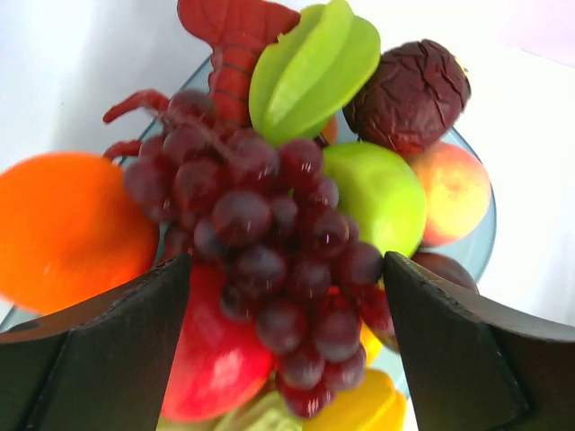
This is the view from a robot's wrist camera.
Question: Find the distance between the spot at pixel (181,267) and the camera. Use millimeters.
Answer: ~135 millimeters

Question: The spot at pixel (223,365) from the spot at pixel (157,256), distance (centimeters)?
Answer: ~5.7 centimeters

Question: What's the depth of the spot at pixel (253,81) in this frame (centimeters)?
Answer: ~18.9 centimeters

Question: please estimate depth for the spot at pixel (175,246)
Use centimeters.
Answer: ~14.3 centimeters

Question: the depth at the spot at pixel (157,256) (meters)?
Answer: ~0.163 meters

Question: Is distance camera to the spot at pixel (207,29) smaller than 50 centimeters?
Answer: Yep

